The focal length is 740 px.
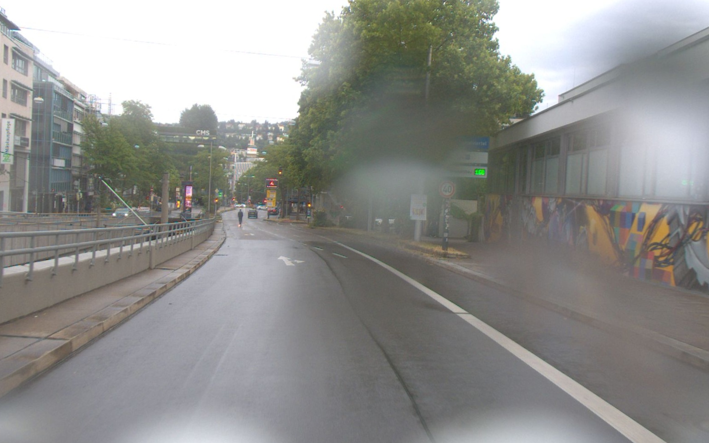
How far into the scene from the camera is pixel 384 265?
23009 mm

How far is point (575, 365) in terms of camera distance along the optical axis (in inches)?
309

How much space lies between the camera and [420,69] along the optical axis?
130 ft

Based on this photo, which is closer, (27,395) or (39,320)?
(27,395)

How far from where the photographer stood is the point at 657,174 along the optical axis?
20.2 metres

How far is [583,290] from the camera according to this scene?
50.1ft

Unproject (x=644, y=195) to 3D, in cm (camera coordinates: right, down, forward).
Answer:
(813, -72, 2106)

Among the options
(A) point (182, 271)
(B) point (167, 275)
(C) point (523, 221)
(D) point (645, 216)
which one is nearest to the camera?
(B) point (167, 275)

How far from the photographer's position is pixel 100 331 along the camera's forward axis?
883 centimetres

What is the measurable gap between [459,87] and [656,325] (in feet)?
86.1

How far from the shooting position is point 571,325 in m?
11.0

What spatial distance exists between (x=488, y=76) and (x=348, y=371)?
2844cm

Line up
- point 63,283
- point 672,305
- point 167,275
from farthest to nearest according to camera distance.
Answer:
point 167,275
point 672,305
point 63,283

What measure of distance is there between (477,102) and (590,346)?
26940 millimetres

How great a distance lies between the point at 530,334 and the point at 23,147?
75.7 meters

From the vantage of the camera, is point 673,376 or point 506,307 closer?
point 673,376

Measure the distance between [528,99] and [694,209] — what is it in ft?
61.2

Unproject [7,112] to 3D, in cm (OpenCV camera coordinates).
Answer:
(-3268, -981, 6866)

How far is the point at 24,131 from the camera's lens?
76.5m

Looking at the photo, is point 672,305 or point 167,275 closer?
point 672,305

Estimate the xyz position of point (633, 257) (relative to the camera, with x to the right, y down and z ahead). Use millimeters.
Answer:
(7864, 947, 21187)

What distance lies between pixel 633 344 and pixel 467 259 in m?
15.3

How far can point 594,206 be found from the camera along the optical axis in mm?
24851
